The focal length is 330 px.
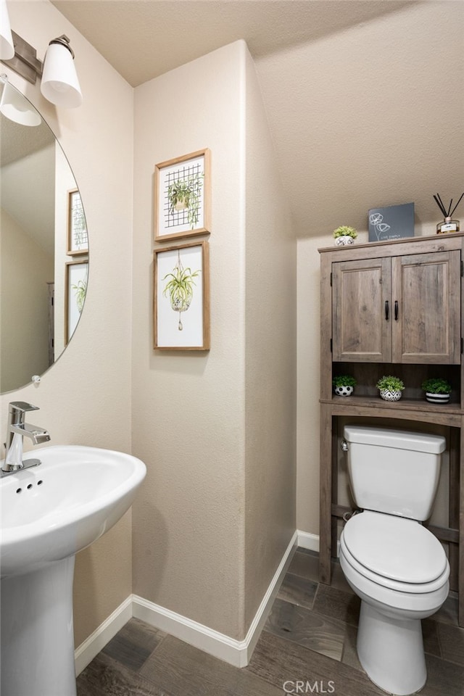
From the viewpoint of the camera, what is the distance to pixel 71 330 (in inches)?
48.2

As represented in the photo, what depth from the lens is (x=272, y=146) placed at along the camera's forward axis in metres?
1.64

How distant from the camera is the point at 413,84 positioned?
1373 millimetres

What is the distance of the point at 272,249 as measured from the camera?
1.60m

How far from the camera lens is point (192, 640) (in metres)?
1.37

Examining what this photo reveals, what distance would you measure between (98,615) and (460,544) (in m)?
1.64

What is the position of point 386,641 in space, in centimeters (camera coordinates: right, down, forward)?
(59, 113, 126)

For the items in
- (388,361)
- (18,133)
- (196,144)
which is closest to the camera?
(18,133)

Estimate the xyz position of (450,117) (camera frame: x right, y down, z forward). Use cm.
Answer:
(96, -101, 144)

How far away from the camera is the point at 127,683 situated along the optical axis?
121 cm

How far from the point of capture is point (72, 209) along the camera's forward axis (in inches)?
48.4

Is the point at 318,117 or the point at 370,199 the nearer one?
the point at 318,117

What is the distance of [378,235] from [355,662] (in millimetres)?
1938

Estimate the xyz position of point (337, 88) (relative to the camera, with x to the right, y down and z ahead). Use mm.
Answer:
(460, -1131, 1425)

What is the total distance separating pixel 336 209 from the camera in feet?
6.19

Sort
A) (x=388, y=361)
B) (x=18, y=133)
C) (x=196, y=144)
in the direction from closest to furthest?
(x=18, y=133) → (x=196, y=144) → (x=388, y=361)

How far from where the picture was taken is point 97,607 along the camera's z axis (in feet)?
4.38

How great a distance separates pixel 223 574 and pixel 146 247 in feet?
4.63

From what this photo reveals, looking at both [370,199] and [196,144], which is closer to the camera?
[196,144]

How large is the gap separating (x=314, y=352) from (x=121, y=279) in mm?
1250

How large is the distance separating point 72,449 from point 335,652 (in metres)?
1.36

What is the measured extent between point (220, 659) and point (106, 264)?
5.49 ft

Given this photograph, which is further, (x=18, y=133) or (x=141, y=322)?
(x=141, y=322)
